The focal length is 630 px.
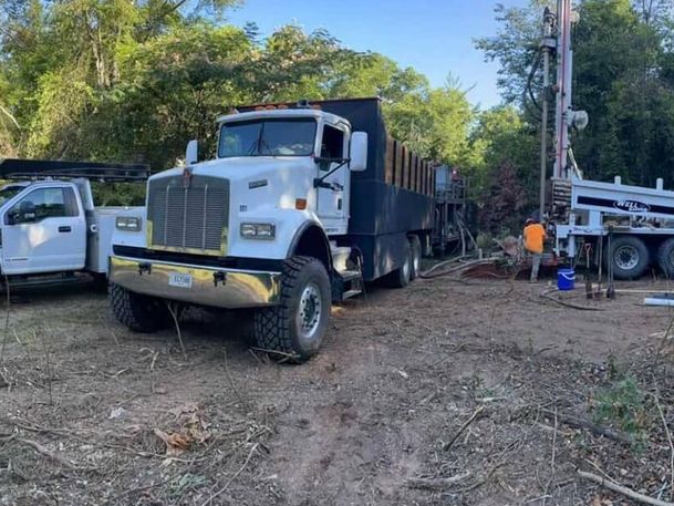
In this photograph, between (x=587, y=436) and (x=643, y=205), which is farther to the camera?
(x=643, y=205)

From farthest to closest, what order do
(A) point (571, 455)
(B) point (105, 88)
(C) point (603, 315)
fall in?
(B) point (105, 88) → (C) point (603, 315) → (A) point (571, 455)

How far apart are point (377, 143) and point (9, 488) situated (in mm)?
5766

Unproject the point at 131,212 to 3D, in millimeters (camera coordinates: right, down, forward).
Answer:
(-2022, -419, 6666)

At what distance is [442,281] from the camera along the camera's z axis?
11560 millimetres

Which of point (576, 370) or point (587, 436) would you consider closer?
point (587, 436)

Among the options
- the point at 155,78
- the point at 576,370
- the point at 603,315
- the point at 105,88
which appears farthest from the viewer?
the point at 105,88

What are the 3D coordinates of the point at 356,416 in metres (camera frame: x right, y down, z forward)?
(0.16, 1.17, 4.55)

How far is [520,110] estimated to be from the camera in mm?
20237

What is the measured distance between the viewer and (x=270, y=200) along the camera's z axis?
6.35 metres

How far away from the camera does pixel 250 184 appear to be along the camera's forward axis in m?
6.05

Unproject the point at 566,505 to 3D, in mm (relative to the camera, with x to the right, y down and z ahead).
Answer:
(1232, 1358, 3249)

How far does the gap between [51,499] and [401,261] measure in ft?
23.2

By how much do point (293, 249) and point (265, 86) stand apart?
1019 centimetres

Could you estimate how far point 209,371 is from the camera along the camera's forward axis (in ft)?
18.9

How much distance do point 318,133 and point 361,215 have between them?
4.49ft

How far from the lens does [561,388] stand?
458 centimetres

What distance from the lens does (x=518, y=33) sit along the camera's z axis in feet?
68.5

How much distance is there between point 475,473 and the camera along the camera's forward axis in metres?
3.61

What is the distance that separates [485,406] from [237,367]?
244 centimetres

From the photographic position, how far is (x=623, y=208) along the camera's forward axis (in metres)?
11.2

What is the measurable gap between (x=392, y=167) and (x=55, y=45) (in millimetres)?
15894

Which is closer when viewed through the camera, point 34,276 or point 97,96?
point 34,276
